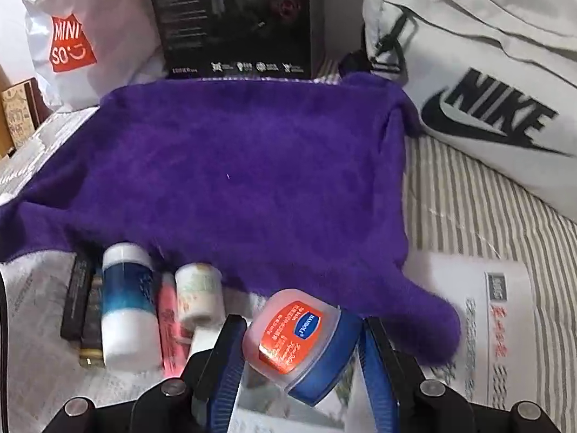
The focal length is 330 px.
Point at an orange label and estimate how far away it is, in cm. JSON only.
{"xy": [291, 334], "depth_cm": 10.6}
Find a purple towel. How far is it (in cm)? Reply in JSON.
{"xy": [267, 181], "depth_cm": 26.3}
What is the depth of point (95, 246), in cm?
22.3
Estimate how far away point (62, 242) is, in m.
0.229
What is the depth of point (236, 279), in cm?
19.8
